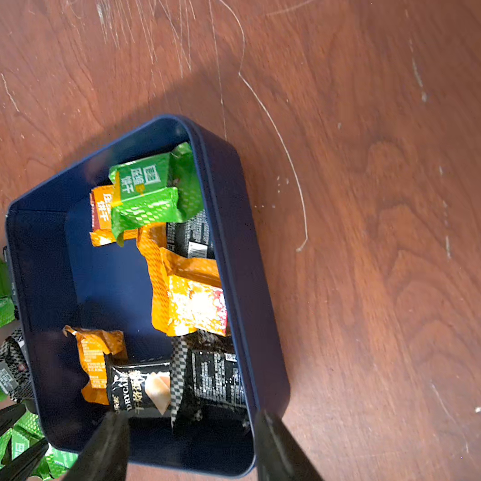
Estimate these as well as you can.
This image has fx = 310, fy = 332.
Question: how do i move the hand so it points straight at the green packet at [154, 181], left/right and up/down
Say it as you would aloud.
Answer: Three centimetres left, four centimetres up.

Question: Which is closer to the gripper's jaws: the black packet at [139, 396], or the navy storage box at [78, 284]?
Answer: The black packet.

Question: Robot, how far forward along the approach axis is the green packet at [154, 181] from your fingertips? Say it as you would aloud.
Answer: Thirteen centimetres.

